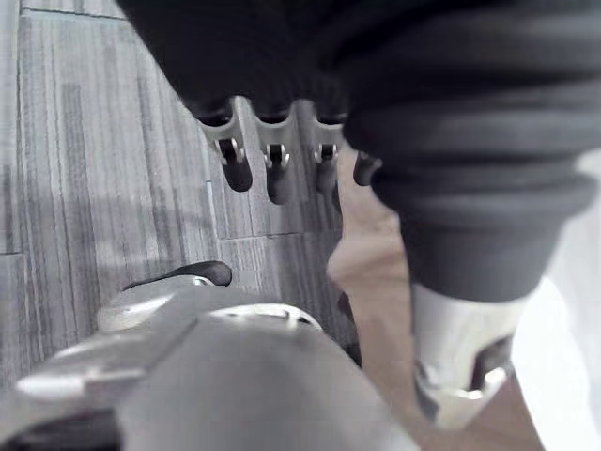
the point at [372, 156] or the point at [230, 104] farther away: The point at [230, 104]
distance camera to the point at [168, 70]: 0.080 m
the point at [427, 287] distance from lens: 0.072 m
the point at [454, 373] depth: 0.080 m
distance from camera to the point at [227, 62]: 0.072 m
